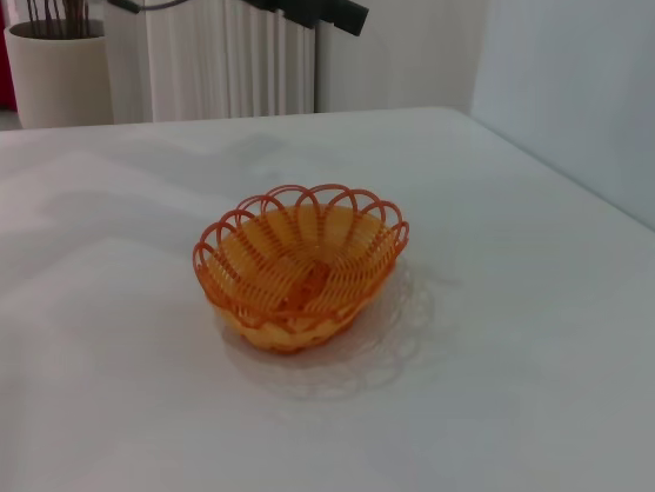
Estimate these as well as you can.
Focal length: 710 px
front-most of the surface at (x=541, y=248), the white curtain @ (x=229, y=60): the surface at (x=541, y=248)
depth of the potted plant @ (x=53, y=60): 187 centimeters
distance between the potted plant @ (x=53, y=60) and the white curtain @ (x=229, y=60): 64 centimeters
